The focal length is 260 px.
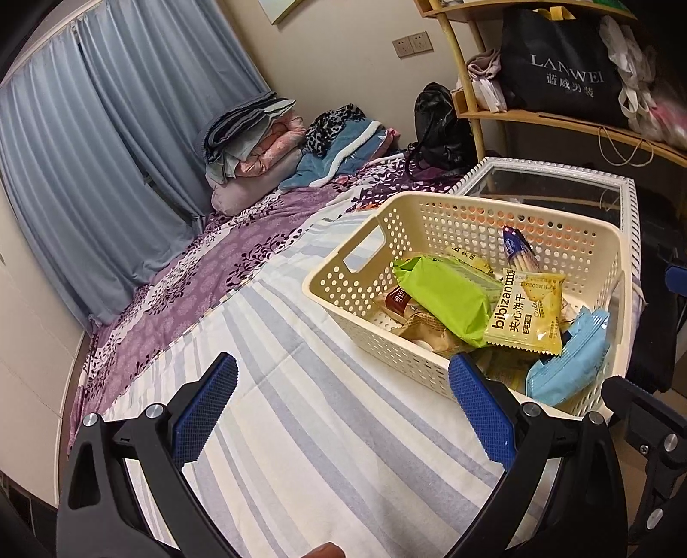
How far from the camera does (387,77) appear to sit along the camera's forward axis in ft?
2.913

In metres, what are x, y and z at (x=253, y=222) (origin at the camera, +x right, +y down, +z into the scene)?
(-0.393, -0.262, 1.123)

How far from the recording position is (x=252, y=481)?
0.222 meters

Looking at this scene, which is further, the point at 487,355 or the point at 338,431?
the point at 338,431

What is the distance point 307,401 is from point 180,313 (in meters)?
0.732

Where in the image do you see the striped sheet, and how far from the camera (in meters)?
(301, 429), 0.256 meters

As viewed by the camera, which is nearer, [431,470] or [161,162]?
[431,470]

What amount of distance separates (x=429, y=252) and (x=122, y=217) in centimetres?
156.7

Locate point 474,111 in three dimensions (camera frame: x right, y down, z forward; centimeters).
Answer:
(35.3, -44.7, 52.5)

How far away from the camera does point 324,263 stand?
279 mm

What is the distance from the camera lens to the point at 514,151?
72.4 centimetres

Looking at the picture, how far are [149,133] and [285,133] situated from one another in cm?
82.3

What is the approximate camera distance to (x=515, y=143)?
2.287 ft

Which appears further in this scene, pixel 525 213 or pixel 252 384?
pixel 252 384

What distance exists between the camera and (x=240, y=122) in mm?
1054

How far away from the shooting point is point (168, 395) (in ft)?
1.308

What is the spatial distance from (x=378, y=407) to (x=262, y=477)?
15.4 cm

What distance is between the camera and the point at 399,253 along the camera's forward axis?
0.346 m
